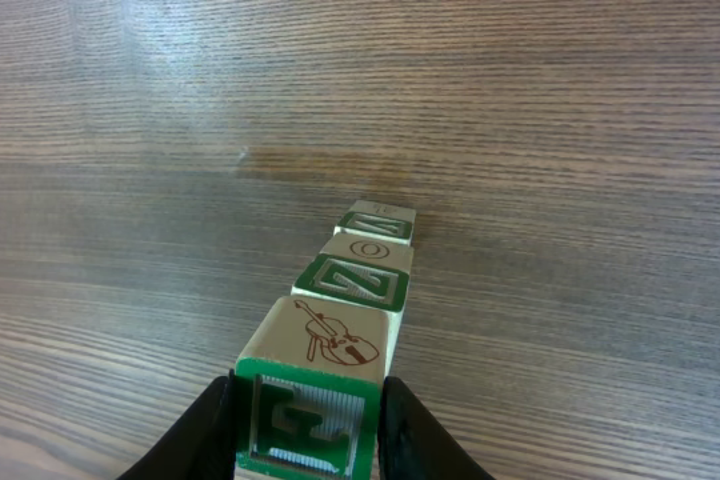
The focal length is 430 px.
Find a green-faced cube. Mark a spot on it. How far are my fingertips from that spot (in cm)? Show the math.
Where the fingertips would meet: pixel (308, 397), depth: about 9.5 cm
Green-faced cube: pixel (311, 359), depth: about 8.9 cm
Forward = object depth - fingertip depth = 8.9 - 9.5 = -0.6 cm
Right of the fingertips: about 0.1 cm
Down from the fingertips: about -1.0 cm
Distance = sqrt(forward^2 + right^2 + down^2) = sqrt((-0.6)^2 + 0.1^2 + (-1.0)^2) = 1.2 cm
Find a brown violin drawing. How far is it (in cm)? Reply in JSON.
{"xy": [344, 348], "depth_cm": 9.3}
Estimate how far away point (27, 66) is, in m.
0.266
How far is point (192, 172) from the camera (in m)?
0.253
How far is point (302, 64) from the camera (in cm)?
21.8
